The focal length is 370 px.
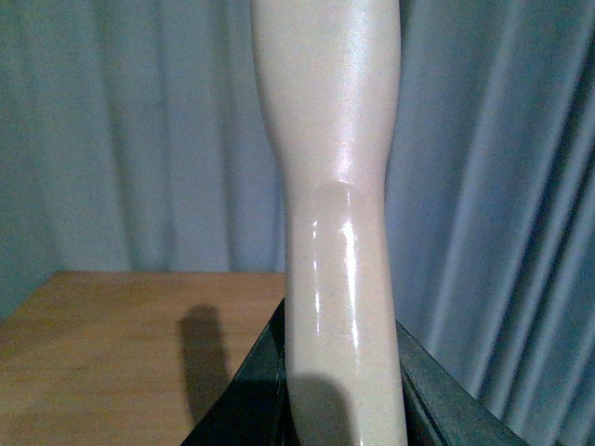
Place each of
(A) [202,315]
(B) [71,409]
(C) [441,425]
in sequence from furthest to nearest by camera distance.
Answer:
(A) [202,315]
(B) [71,409]
(C) [441,425]

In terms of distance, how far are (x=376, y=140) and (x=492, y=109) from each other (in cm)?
62.6

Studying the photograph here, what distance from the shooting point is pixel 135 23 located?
0.528 metres

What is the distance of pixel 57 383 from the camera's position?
459 millimetres

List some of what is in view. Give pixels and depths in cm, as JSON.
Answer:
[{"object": "pale handle", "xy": [339, 186], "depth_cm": 7.8}]

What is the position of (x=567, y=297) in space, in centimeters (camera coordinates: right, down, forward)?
(49.5, 12.9, 67.0)

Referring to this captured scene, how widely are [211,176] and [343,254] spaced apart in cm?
58.7

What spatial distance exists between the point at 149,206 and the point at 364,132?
24.61 inches

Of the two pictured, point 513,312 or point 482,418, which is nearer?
point 482,418

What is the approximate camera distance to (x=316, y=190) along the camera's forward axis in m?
0.078

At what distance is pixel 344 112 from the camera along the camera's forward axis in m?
0.082

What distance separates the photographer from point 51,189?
0.605 m

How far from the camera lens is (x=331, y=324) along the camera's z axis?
7.0 centimetres

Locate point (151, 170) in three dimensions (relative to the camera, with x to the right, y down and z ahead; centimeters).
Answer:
(-24.4, -9.6, 61.8)

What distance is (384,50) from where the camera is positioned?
0.086 m

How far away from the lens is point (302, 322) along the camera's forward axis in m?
0.072

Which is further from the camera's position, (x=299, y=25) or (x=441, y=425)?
(x=299, y=25)

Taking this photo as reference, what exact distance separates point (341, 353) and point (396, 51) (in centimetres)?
7.2
